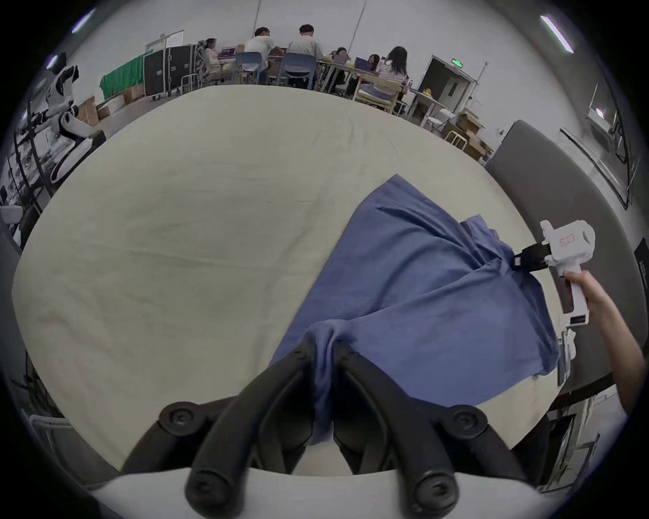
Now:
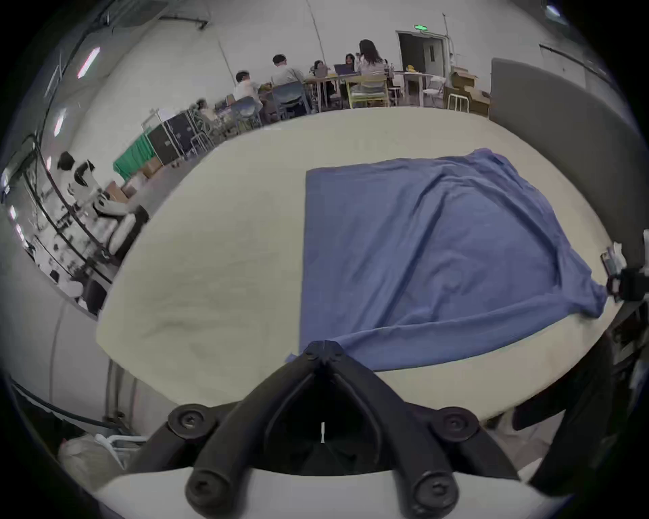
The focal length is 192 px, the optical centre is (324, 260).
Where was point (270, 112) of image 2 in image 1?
[271, 76]
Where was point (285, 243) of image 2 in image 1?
[210, 241]
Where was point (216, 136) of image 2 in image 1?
[207, 81]
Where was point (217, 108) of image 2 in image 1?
[223, 53]
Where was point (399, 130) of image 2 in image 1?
[400, 142]
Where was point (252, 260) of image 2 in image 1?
[159, 253]
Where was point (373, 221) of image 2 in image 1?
[347, 248]
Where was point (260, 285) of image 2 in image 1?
[158, 302]
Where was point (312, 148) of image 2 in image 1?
[298, 122]
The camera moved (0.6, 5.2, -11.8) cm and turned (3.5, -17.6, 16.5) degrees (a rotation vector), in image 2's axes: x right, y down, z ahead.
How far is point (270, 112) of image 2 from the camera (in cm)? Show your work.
Same point in image 1: (271, 76)
Lens distortion: too large to triangulate
Estimated depth ≈ 269.5 cm
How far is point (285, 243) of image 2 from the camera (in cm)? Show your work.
Same point in image 1: (210, 241)
Lens distortion: too large to triangulate
Estimated depth ≈ 34.9 cm
